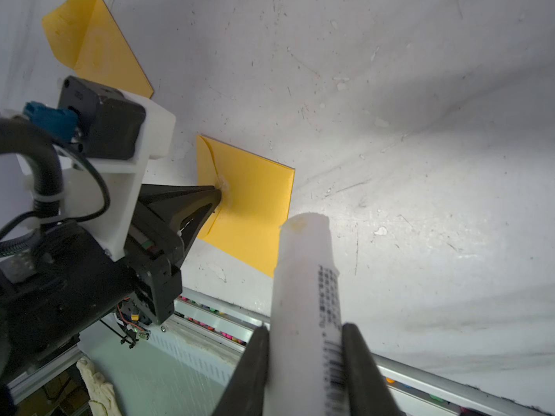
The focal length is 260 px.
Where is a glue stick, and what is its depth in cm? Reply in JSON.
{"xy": [306, 386], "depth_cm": 6.8}
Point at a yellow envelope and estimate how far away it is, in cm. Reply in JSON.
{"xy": [254, 181], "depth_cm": 24.0}
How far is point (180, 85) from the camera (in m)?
0.252
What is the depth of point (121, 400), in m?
0.607
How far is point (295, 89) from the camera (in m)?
0.197
